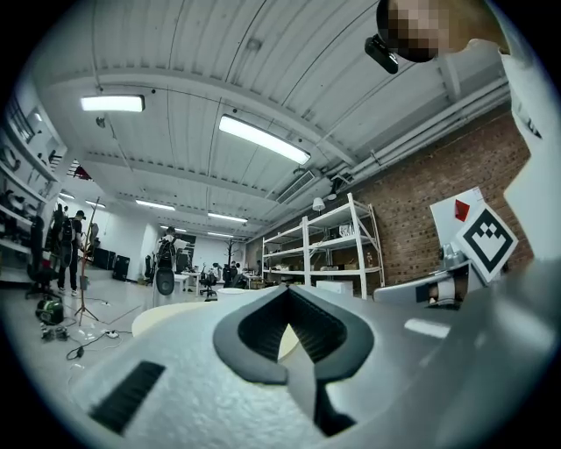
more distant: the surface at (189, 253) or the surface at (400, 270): The surface at (189, 253)
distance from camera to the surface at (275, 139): 1.40 m
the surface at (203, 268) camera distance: 4.52 m
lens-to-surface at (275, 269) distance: 3.23 m
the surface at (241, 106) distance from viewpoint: 1.30 m
